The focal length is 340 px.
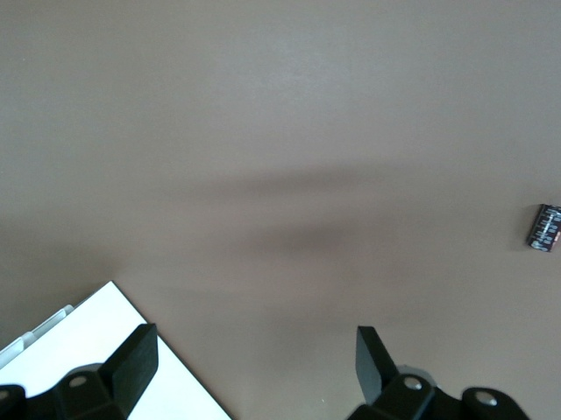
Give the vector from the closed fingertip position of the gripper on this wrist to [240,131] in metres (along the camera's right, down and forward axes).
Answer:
(-0.046, -0.168, 0.297)

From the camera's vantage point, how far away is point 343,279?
1.675 ft

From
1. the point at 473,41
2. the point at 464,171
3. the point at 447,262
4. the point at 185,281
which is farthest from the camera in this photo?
the point at 185,281

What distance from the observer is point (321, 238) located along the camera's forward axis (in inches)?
19.48

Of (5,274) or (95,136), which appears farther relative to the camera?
(5,274)

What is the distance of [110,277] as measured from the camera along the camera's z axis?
0.532 meters

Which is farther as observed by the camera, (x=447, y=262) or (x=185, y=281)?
(x=185, y=281)

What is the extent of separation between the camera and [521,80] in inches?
16.72

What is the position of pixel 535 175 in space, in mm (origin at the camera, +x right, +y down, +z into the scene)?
(341, -49, 454)

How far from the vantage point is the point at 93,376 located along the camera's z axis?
4.43 inches

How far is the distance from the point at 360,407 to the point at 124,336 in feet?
1.593

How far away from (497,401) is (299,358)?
0.496 meters

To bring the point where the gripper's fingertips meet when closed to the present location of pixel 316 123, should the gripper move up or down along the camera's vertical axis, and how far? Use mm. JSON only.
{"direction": "up", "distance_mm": 177}

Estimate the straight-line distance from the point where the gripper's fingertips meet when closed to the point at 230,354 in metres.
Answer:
0.438

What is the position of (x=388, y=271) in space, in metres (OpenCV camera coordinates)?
(0.157, 0.090, 0.503)

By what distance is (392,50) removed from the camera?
42.4 centimetres

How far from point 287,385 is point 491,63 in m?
0.561

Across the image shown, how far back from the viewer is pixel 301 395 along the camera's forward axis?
57.1 cm

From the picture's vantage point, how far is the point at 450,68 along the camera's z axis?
0.425 m

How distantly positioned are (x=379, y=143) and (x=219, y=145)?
8.54 inches

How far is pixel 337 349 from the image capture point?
0.543m

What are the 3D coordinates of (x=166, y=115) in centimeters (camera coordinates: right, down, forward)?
(-15.8, -13.0, 46.1)

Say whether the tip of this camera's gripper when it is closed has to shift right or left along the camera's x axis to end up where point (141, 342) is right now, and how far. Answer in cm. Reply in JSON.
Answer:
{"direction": "left", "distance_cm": 4.5}

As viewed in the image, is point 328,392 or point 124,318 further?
point 328,392

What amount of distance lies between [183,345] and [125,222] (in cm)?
22.3

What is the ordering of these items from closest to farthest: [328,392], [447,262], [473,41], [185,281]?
[473,41] → [447,262] → [185,281] → [328,392]

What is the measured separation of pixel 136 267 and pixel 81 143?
0.653ft
